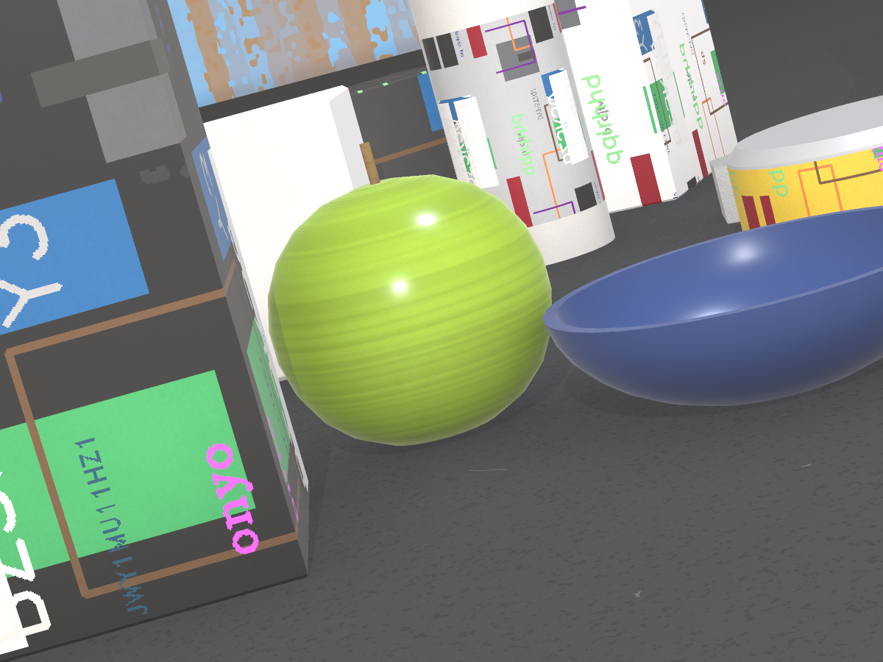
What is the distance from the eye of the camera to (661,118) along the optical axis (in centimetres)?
77.1

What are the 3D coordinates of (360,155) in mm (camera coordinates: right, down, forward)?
(-27, -58, 642)

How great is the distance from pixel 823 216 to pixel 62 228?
199mm

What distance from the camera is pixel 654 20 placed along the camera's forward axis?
784mm

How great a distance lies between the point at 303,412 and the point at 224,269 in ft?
0.54

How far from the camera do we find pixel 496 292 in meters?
0.45

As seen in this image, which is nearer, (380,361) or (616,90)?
(380,361)

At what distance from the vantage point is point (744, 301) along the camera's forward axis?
1.592 feet

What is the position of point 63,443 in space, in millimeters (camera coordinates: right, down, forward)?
(-75, 22, 384)

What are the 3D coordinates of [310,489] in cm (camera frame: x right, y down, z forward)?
(-3.1, 3.8, 46.4)

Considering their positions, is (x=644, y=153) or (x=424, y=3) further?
(x=644, y=153)

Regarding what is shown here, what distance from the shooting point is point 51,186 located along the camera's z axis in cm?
37.5

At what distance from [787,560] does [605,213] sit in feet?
1.30

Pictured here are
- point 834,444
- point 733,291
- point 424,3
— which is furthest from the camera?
point 424,3

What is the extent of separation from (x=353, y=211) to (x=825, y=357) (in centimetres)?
11.8

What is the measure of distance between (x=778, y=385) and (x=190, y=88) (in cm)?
14.8

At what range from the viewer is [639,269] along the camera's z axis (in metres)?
0.49

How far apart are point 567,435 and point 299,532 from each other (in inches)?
3.08

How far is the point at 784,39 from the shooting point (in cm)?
143.0

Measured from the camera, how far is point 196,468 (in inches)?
15.20

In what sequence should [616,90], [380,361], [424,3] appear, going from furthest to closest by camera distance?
[616,90] > [424,3] > [380,361]

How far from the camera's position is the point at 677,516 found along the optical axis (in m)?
0.36

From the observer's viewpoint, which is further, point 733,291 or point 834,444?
point 733,291
